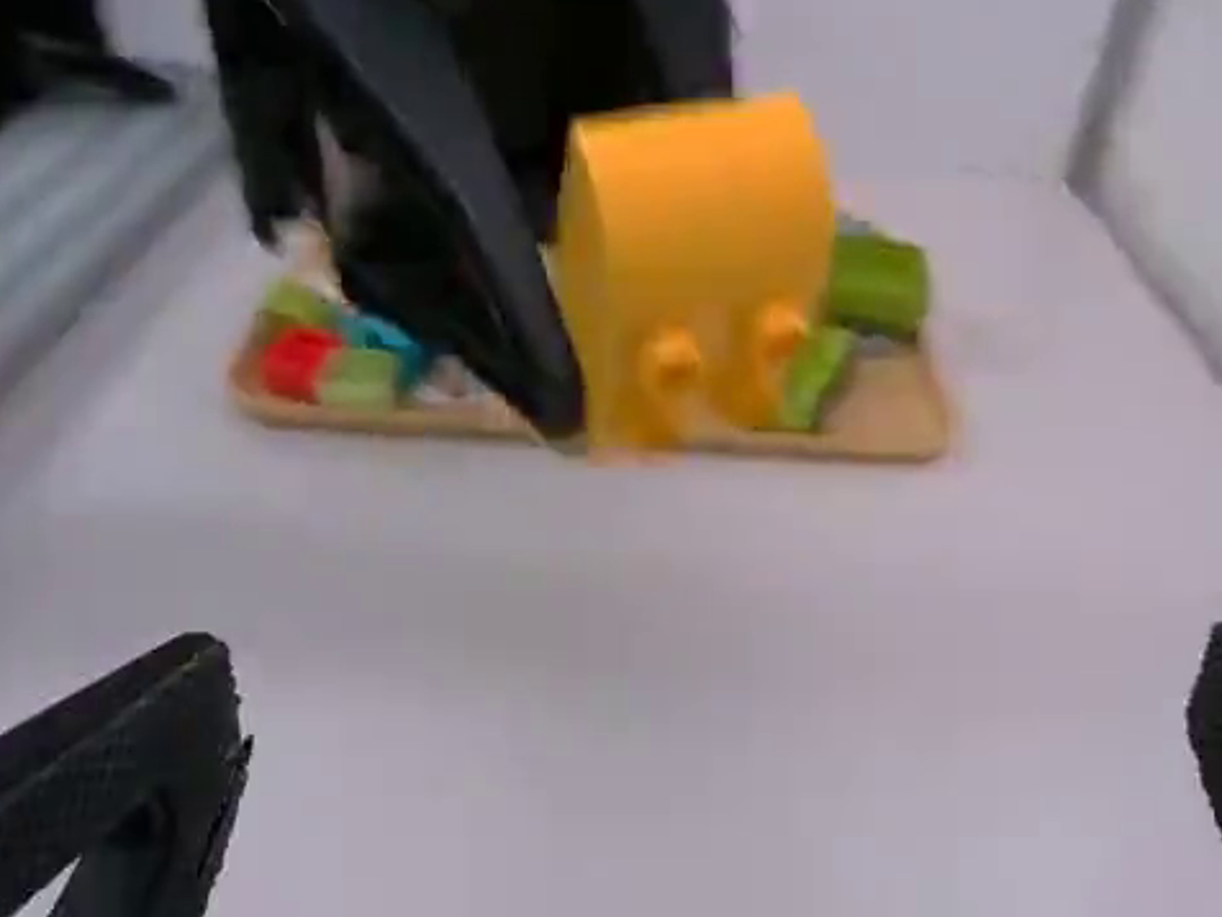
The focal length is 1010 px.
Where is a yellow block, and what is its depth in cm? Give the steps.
Location: (697, 214)
Edges: (682, 103), (708, 408)
Size in the image = √((708 − 682)² + (408 − 103)²) = 306 px
Actual size ≈ 4.1 cm
Depth = focal length × actual size ÷ size in the image = 1010 × 4.1 ÷ 306 = 13.5 cm
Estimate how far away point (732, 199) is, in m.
0.130
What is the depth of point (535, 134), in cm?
20.7
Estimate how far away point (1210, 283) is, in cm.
69.1
